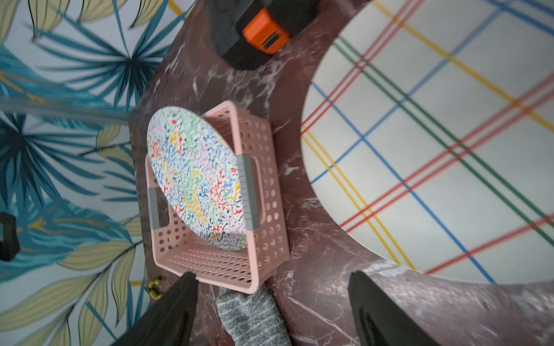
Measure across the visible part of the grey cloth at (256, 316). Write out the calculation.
True size ≈ 9.5 cm
Opposite edges: (220, 320), (279, 314)
Size in the image = √((279 − 220)² + (320 − 314)²) = 59 px
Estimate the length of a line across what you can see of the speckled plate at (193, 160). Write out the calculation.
True size ≈ 25.0 cm
Opposite edges: (165, 107), (237, 250)
Size in the image = √((237 − 165)² + (250 − 107)²) = 160 px
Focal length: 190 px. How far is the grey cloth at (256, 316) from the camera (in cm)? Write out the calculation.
Distance = focal length × true size / size in the image = 190 × 9.5 / 59 = 30.6 cm
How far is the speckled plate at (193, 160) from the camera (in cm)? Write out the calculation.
Distance = focal length × true size / size in the image = 190 × 25.0 / 160 = 29.7 cm
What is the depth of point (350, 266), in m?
0.229
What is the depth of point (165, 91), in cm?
53.1
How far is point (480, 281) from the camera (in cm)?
15.7
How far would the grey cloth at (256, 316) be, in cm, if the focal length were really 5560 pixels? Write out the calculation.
Distance = focal length × true size / size in the image = 5560 × 9.5 / 59 = 895.3 cm
